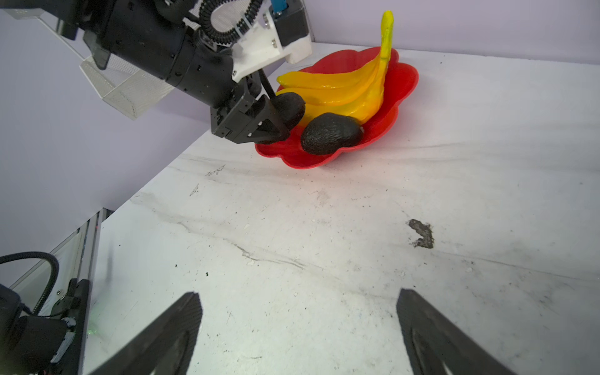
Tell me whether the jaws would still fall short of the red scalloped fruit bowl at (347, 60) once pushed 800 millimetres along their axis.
No
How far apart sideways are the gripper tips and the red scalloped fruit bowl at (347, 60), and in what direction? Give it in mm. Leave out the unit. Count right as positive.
96
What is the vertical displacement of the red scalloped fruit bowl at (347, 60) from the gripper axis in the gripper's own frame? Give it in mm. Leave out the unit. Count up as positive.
100
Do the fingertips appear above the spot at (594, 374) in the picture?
Yes
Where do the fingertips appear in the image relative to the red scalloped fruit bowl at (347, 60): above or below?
Below
